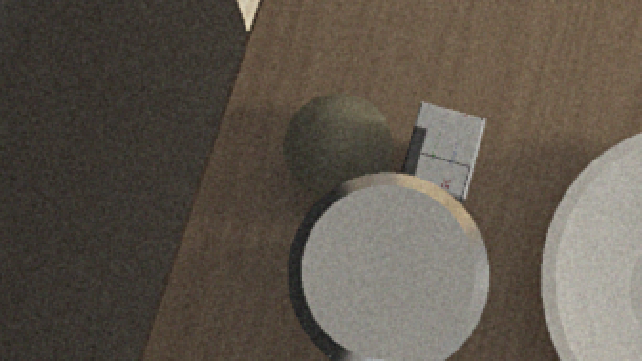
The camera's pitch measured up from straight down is 11°.
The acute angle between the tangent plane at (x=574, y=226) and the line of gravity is 46°.
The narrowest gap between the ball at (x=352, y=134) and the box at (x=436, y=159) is 0.6 centimeters.
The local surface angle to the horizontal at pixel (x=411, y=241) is 0°.
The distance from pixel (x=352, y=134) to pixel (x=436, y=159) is 4.0 centimeters.
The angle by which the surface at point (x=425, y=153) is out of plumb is 90°.
